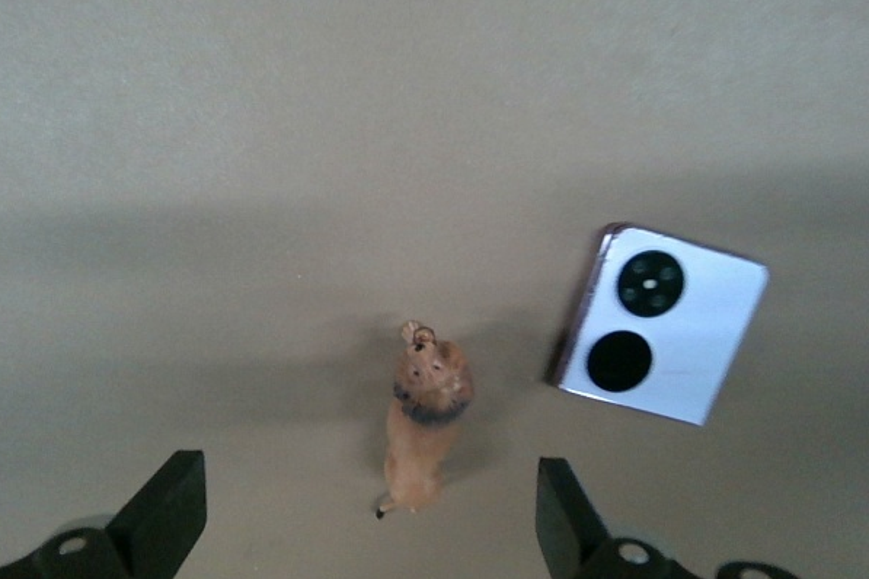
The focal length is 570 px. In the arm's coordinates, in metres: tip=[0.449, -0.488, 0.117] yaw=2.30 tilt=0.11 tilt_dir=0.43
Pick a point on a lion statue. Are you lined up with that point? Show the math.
Lion statue: at (425, 424)
Where the gripper would land: (395, 352)
Gap right in the picture ≈ 0.015 m
Gap up in the picture ≈ -0.008 m
Picture right, in the arm's axes = (cos(yaw), sin(yaw)) = (cos(2.30), sin(2.30)) = (-0.666, 0.746)
Picture up, in the arm's axes = (-sin(yaw), cos(yaw)) = (-0.746, -0.666)
Move = gap right × picture right + gap up × picture up = 0.015 × (-0.666, 0.746) + (-0.008) × (-0.746, -0.666) = (-0.004, 0.017) m
New position = tip + move = (0.449, -0.488) + (-0.004, 0.017) = (0.445, -0.471) m
Distance to move = √((-0.004)² + 0.017²) = 0.017 m
Lined up (within 0.02 m)? 0.017 < 0.02, so yes
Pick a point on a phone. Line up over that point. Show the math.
Phone: at (658, 344)
Where the gripper would land: (395, 352)
Gap right in the picture ≈ 0.125 m
Gap up in the picture ≈ 0.009 m
Picture right, in the arm's axes = (cos(yaw), sin(yaw)) = (cos(2.30), sin(2.30)) = (-0.666, 0.746)
Picture up, in the arm's axes = (-sin(yaw), cos(yaw)) = (-0.746, -0.666)
Move = gap right × picture right + gap up × picture up = 0.125 × (-0.666, 0.746) + 0.009 × (-0.746, -0.666) = (-0.090, 0.087) m
New position = tip + move = (0.449, -0.488) + (-0.090, 0.087) = (0.359, -0.401) m
Distance to move = √((-0.090)² + 0.087²) = 0.125 m
Lined up before the move (within 0.02 m)? 0.125 ≥ 0.02, so no
